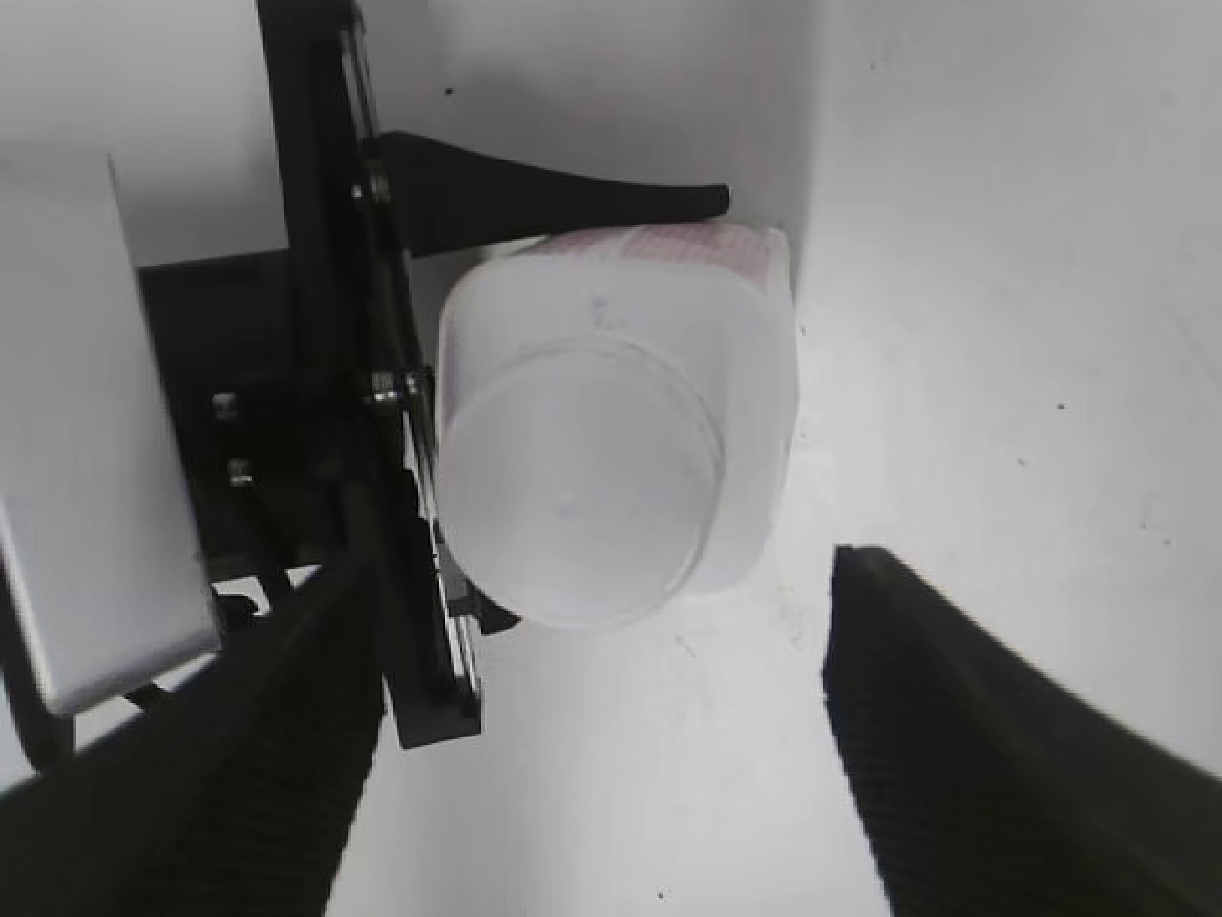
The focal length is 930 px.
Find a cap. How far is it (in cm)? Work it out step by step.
Location: (583, 478)
Edges: (579, 342), (579, 625)
Apparent size = 625 - 342 = 283 px
Actual size: about 3.9 cm
Distance = focal length * actual size / apparent size = 930 * 3.9 / 283 = 12.8 cm
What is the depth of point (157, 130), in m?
0.252
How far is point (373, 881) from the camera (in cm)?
32.3
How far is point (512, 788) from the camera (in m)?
0.298
